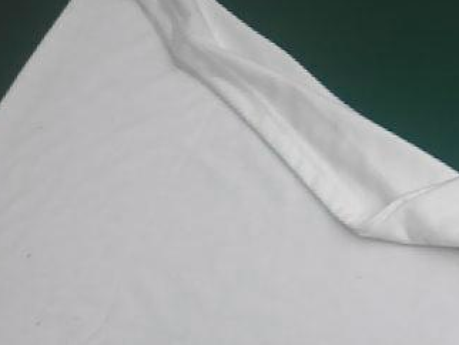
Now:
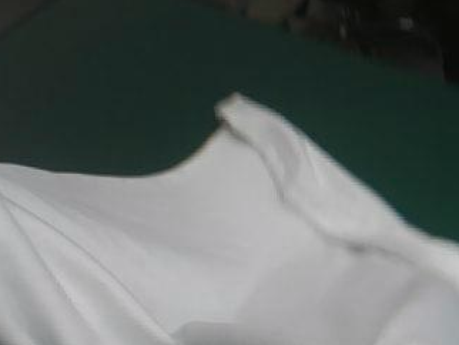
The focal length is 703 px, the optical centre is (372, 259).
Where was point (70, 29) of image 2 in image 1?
out of view
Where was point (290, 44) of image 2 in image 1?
out of view
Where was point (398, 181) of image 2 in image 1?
[315, 47]
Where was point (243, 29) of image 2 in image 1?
out of view
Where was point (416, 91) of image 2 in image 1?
out of view
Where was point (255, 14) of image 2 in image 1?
out of view
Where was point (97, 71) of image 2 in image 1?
out of view
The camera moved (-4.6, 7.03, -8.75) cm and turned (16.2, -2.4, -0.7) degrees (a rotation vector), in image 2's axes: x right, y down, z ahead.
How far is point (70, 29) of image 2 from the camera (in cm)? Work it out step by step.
In image 1: out of view, so can't triangulate
Estimated depth ~ 89.7 cm
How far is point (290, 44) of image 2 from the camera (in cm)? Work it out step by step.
In image 1: out of view, so can't triangulate
Estimated depth ~ 84.7 cm
